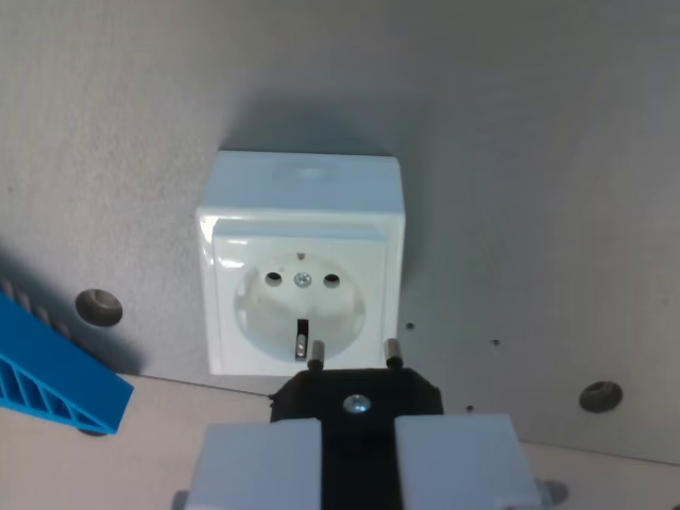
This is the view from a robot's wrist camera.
depth of the spot at (182, 218) - 0.234 m
the spot at (75, 164) range from camera - 0.225 m
white socket (x, y) - (301, 274)
